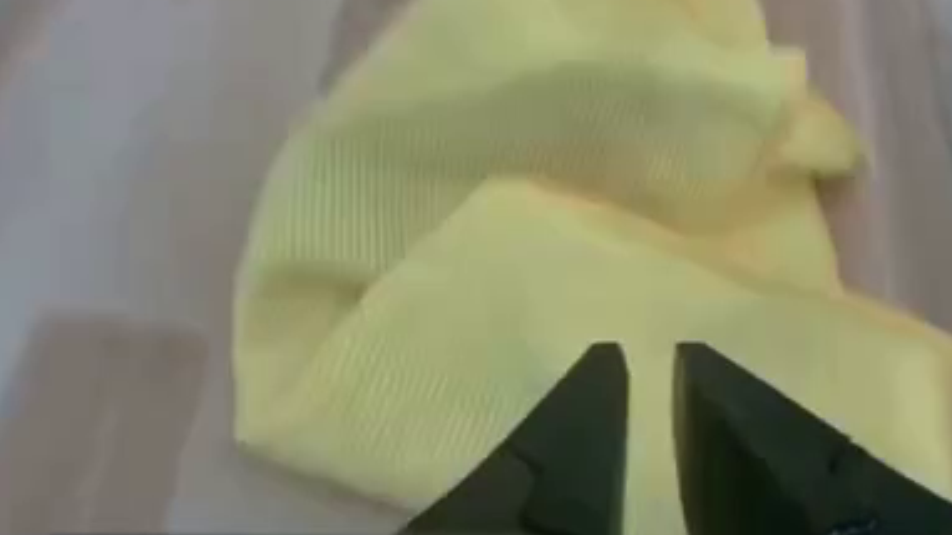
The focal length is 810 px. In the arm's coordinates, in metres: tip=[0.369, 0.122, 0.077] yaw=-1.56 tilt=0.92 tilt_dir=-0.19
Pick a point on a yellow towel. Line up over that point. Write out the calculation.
Yellow towel: pixel (543, 192)
Where the gripper would land: (518, 507)
Offset right in the image ≈ 0.001 m
Offset up in the image ≈ 0.073 m
Image right, in the arm's axes = (cos(yaw), sin(yaw)) = (cos(-1.56), sin(-1.56)) = (0.011, -1.000)
Image up, in the arm's axes = (-sin(yaw), cos(yaw)) = (1.000, 0.011)
Move = offset right · image right + offset up · image up = 0.001 · (0.011, -1.000) + 0.073 · (1.000, 0.011) = (0.073, 0.000) m
Goal = tip + move = (0.369, 0.122) + (0.073, 0.000) = (0.442, 0.122) m
Length of the move = √(0.073² + 0.000²) = 0.073 m
Lined up to begin with (within 0.02 m)? 0.073 ≥ 0.02, so no
